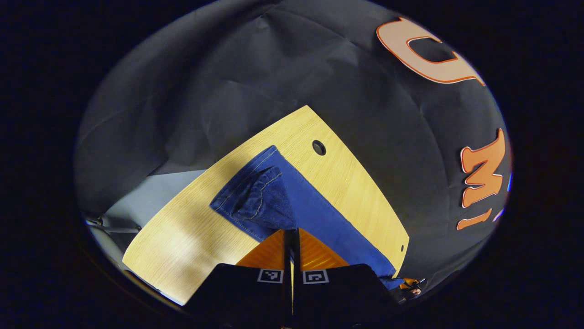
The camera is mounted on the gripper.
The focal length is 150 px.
the camera and pixel x=337, y=61 less than 30 centimeters apart? (yes/no)
Answer:
No.
What's the range from the camera to pixel x=406, y=98?
Answer:
Approximately 30.6 centimeters.
please estimate depth for pixel x=300, y=183
Answer:
Approximately 37.5 centimeters.
Which has the larger depth value, pixel x=268, y=102 or pixel x=387, y=131?
Answer:
Pixel x=268, y=102.
